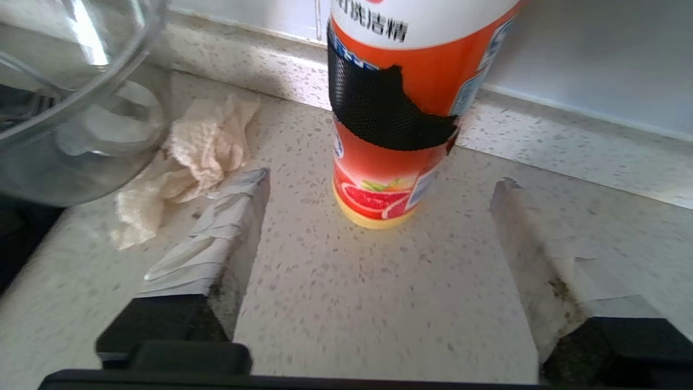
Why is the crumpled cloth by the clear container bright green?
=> It isn't green; it's pale cream.
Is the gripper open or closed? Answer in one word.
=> Open
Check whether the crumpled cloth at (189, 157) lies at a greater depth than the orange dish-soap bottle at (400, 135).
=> Yes
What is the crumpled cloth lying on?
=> The crumpled cloth is lying on the speckled counter.
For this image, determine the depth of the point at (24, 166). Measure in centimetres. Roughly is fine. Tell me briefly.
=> Approximately 16 centimetres.
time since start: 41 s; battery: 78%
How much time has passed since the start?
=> 41 seconds
